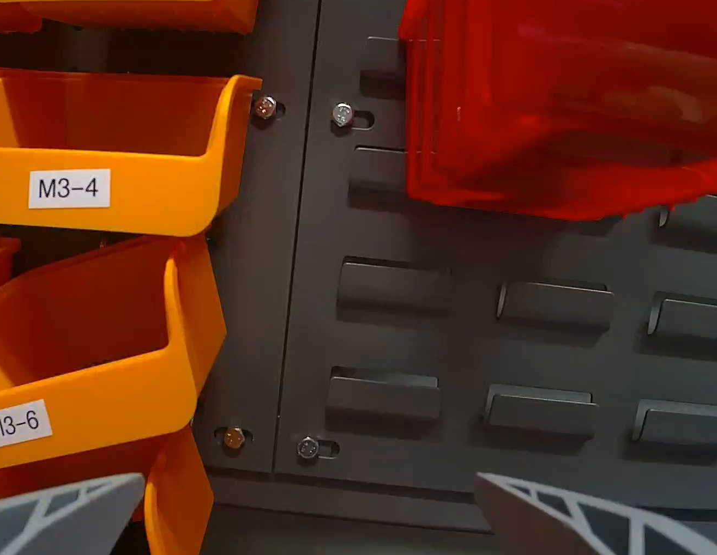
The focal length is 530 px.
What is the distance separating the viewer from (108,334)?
0.729 feet

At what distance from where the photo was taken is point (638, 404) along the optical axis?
24.6cm

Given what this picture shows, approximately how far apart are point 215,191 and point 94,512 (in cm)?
10.1

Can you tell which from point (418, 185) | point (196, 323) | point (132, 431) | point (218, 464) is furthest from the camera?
point (218, 464)

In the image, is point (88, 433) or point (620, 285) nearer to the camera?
point (88, 433)

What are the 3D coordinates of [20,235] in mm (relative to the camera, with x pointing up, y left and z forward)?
(22, 157, 230)

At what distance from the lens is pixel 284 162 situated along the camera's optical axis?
0.798 ft

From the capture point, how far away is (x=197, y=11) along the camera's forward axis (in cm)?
18.3

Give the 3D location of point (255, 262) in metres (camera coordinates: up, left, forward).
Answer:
(0.008, 0.046, 0.241)

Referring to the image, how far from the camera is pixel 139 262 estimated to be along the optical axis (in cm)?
21.3

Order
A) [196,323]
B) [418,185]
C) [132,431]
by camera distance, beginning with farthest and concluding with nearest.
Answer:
1. [418,185]
2. [196,323]
3. [132,431]

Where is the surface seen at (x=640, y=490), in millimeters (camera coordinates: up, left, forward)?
(-100, -138, 245)

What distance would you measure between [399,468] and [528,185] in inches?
5.53

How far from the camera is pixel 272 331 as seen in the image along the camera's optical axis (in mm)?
240

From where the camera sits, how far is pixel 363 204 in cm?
24.4

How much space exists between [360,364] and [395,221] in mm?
67

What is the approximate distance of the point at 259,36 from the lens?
24.5 centimetres

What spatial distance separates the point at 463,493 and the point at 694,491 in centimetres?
11.7

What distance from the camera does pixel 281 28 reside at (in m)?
0.25

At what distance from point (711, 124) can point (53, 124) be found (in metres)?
0.23

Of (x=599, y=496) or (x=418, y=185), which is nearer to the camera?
(x=418, y=185)

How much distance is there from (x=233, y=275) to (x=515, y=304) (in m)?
0.13
